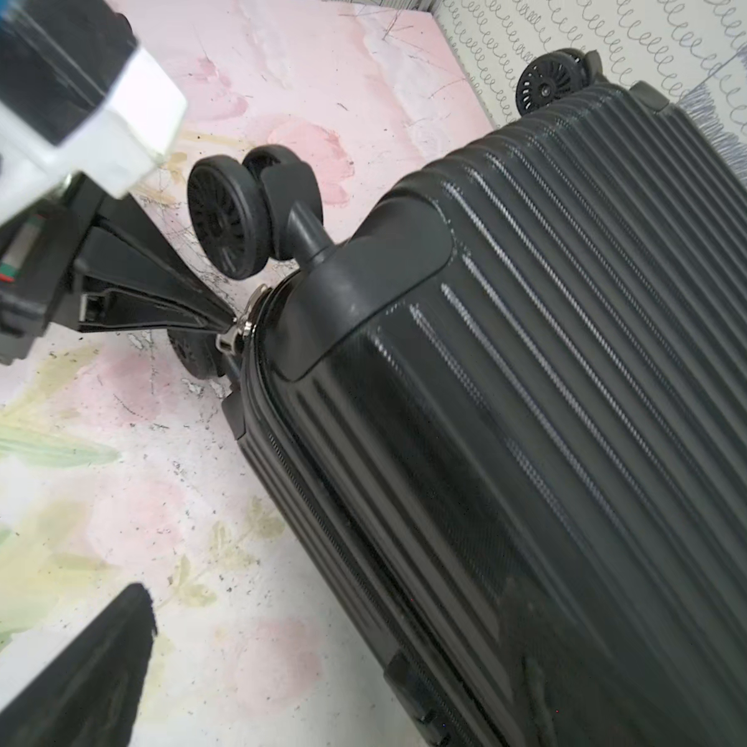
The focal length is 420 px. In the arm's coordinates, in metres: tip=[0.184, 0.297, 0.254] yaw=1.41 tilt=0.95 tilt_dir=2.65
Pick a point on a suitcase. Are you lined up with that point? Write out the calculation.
Suitcase: pixel (577, 442)
Where the gripper would land, going straight down: (181, 573)
Error right in the picture ~ 0.112 m
Error up in the picture ~ 0.049 m
Picture right, in the arm's axes = (cos(yaw), sin(yaw)) = (cos(1.41), sin(1.41)) = (0.160, 0.987)
Picture up, in the arm's axes = (-sin(yaw), cos(yaw)) = (-0.987, 0.160)
Move = error right * picture right + error up * picture up = 0.112 * (0.160, 0.987) + 0.049 * (-0.987, 0.160) = (-0.030, 0.118) m
New position = tip + move = (0.184, 0.297) + (-0.030, 0.118) = (0.154, 0.415) m
Distance to move = sqrt((-0.030)**2 + 0.118**2) = 0.122 m
Lined up (within 0.02 m)? 0.122 >= 0.02, so no
